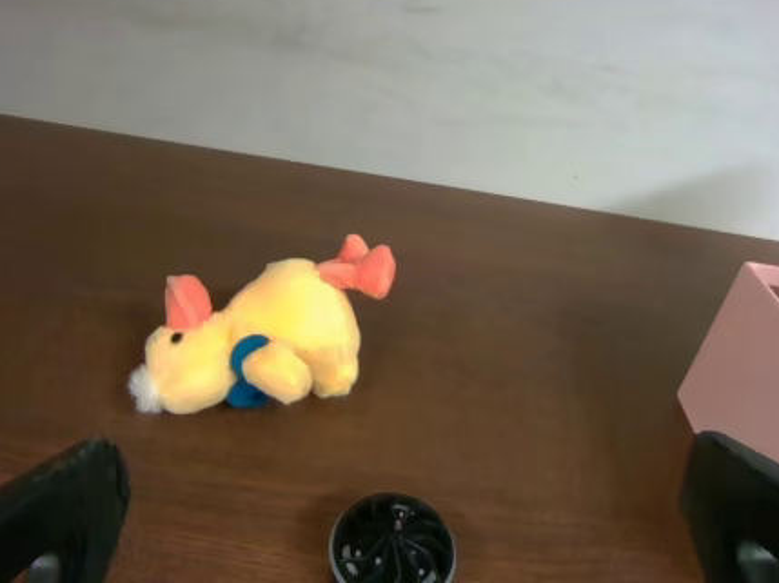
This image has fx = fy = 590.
the yellow plush toy at pixel (x=247, y=355) offset from gripper (L/R) = 82 millimeters left.
left-right and up-down from the gripper axis to the black disc at pixel (x=393, y=545) = 6 millimeters left; 136 millimeters down.
gripper approach offset of the black disc at pixel (x=393, y=545) = 91 millimeters.
